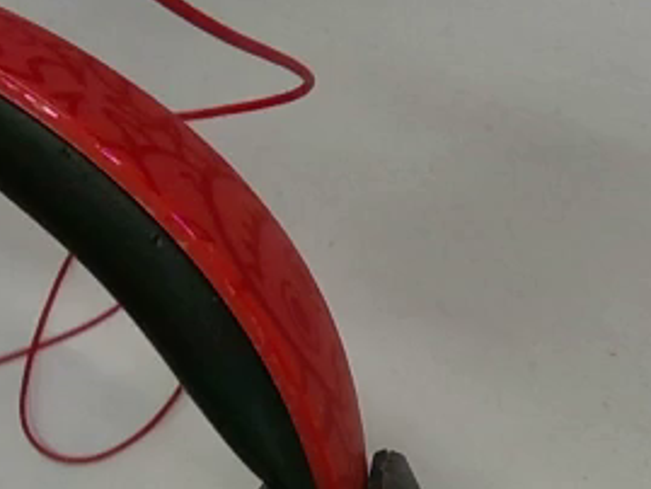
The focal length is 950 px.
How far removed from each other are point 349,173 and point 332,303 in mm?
65

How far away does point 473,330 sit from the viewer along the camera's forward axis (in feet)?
1.35

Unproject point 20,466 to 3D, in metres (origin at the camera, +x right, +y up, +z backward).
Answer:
(-0.158, -0.115, -0.491)

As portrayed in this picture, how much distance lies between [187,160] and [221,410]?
0.096 feet

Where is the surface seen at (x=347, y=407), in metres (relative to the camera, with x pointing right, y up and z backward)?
(0.003, -0.021, -0.118)

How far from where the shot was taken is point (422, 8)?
47.7 centimetres

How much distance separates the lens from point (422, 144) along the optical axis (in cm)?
45.2

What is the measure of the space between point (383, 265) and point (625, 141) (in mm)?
120

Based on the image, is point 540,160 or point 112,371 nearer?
point 540,160

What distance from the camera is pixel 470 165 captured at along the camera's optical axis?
0.44m

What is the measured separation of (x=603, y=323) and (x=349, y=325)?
11.6 centimetres

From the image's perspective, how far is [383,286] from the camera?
43.7 centimetres

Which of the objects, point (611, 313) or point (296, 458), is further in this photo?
point (611, 313)

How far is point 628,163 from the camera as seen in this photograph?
407mm

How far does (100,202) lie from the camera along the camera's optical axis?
0.11 meters

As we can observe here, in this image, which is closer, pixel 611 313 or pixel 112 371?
pixel 611 313

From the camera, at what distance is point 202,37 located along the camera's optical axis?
53.0 cm

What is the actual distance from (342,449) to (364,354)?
0.32 metres

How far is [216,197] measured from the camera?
113 millimetres

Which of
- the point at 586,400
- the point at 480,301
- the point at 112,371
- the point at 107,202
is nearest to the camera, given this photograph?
the point at 107,202

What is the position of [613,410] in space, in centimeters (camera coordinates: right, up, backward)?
(11.7, -6.7, -37.5)

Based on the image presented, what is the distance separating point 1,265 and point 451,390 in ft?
0.90

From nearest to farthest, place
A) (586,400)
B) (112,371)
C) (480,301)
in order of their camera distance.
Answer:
(586,400)
(480,301)
(112,371)
